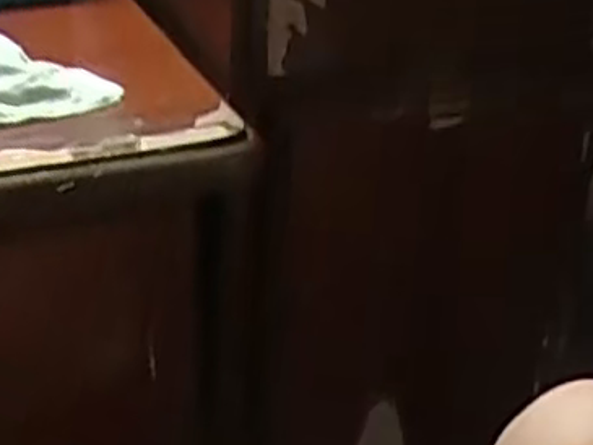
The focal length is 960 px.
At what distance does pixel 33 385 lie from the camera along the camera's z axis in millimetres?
662

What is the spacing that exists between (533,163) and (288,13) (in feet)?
0.748

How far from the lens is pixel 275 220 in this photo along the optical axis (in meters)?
0.725

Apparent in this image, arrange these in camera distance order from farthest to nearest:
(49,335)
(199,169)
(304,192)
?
(304,192)
(49,335)
(199,169)

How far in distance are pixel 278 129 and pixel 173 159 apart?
13.9cm

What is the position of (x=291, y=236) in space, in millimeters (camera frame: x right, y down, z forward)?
(-4, 11, 737)

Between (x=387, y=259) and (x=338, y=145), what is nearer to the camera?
(x=338, y=145)

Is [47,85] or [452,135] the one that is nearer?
[47,85]

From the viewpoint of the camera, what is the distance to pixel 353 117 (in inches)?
25.52

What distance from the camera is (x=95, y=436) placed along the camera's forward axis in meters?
0.686

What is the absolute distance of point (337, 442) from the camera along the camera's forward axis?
883 millimetres

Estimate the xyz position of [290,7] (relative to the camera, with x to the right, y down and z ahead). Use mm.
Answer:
(-4, -131, 591)

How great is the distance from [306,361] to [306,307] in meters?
0.058

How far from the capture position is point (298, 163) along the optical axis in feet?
2.221

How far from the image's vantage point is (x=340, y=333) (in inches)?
31.91

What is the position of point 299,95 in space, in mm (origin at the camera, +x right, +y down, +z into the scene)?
(2, -82, 622)

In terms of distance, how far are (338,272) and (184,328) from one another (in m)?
0.192

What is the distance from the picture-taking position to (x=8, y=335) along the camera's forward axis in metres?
0.638

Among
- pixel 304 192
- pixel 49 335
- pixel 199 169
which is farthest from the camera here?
pixel 304 192

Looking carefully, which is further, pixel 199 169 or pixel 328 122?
pixel 328 122

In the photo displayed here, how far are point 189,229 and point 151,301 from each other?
76mm

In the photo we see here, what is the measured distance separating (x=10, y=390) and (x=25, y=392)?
0.034 feet

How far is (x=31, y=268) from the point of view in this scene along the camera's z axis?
598mm
